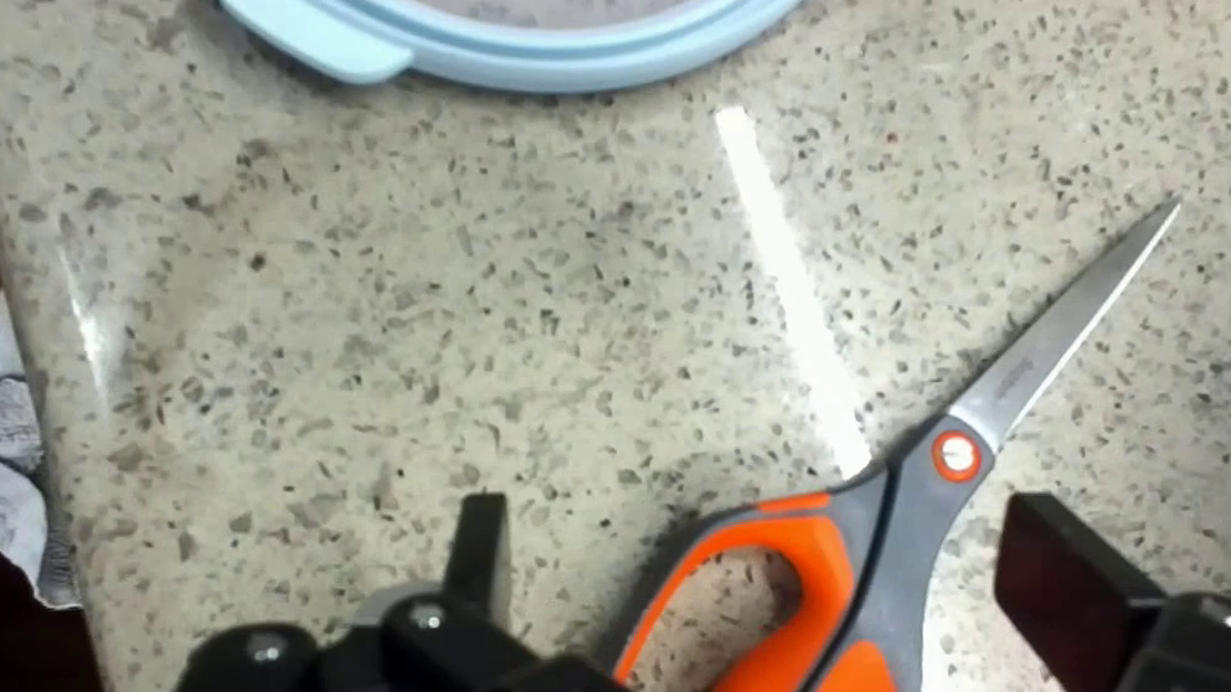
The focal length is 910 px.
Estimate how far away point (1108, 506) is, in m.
0.221
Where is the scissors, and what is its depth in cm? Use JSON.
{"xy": [858, 535], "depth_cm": 19.7}
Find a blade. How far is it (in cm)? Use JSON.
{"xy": [1000, 394], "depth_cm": 21.3}
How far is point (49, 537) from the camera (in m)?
0.278
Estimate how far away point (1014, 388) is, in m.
0.215
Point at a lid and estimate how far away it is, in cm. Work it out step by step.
Pixel: (504, 41)
Opposite edges: (272, 43), (743, 43)
Size in pixels = 743 − 272 = 471 px
Physical size ≈ 10.8 cm
Depth = focal length × physical size ÷ size in pixels = 910 × 10.8 ÷ 471 = 20.9 cm
